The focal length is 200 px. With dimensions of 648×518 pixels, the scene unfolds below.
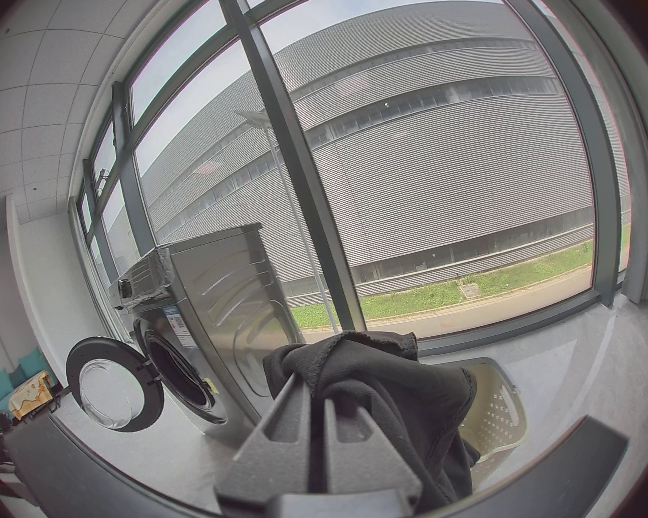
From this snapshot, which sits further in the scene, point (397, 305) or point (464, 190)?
point (397, 305)

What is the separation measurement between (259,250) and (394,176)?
0.586 metres

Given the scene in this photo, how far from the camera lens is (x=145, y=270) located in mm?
331

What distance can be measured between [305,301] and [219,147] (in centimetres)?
97.2

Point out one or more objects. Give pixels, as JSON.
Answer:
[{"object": "garment", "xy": [394, 397]}]

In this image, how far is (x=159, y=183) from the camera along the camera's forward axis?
1.140m

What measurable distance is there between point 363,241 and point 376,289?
0.792 ft

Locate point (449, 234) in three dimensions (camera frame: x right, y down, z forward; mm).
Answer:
(519, -104, 727)

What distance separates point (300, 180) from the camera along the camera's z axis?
2.301 ft

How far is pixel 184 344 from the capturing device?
36.2cm

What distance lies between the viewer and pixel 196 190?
1.031m

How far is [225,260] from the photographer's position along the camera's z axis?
0.484m

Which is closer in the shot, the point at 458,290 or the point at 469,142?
the point at 469,142

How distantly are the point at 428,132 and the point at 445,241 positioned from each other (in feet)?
1.457

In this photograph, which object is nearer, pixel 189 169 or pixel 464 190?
pixel 464 190

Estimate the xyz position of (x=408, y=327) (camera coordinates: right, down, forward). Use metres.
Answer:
(0.429, 0.342, 0.915)

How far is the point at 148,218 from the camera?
4.134ft

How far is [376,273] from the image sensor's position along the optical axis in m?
0.882
